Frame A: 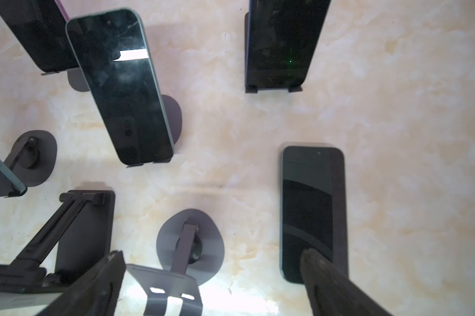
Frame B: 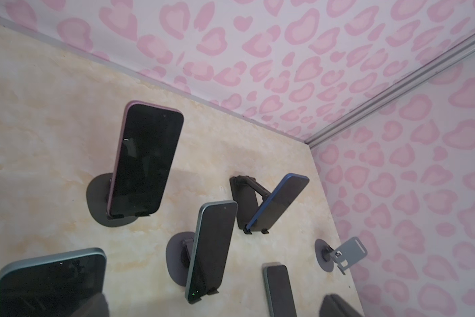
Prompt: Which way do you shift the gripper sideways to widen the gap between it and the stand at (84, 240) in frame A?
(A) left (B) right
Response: B

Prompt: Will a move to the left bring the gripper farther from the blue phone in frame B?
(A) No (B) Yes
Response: B

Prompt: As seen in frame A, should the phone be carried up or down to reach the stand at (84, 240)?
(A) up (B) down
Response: B

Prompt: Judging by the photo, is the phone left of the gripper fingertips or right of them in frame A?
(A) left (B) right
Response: A

